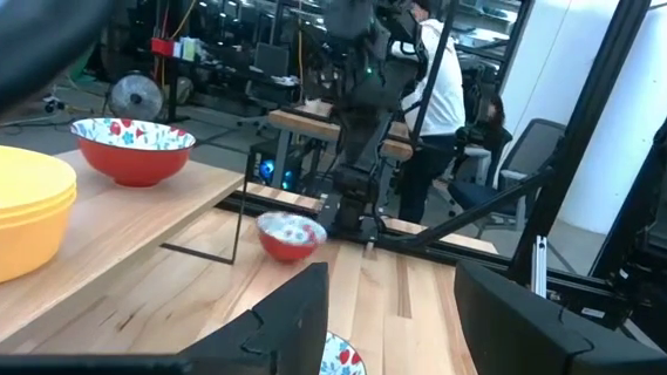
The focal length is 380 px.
Lateral shift needed to align the end effector with the yellow bowl near (21, 244)?

22 cm left

Please estimate how far the yellow bowl near (21, 244) lies ahead of the gripper tips along its pointing axis.

11 cm

